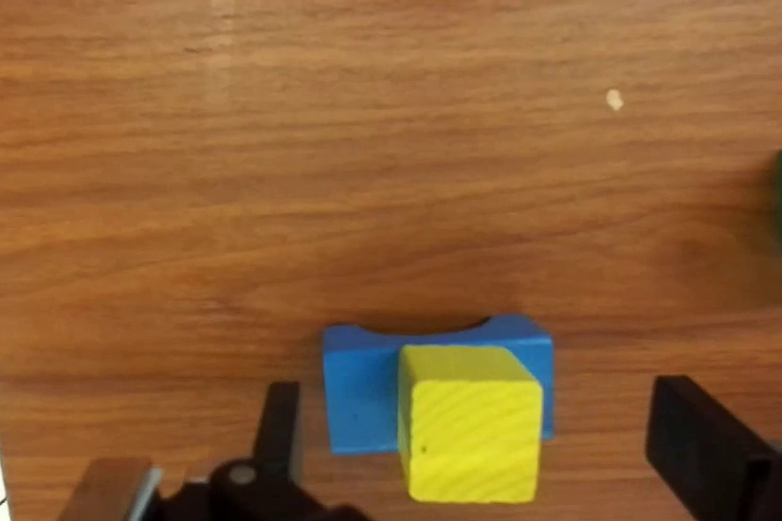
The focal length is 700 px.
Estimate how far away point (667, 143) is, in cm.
19.7
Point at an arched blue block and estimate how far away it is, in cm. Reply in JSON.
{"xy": [360, 352], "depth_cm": 18.5}
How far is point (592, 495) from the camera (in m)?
0.223
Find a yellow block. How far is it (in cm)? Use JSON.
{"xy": [470, 400], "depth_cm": 15.5}
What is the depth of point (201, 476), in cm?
22.0
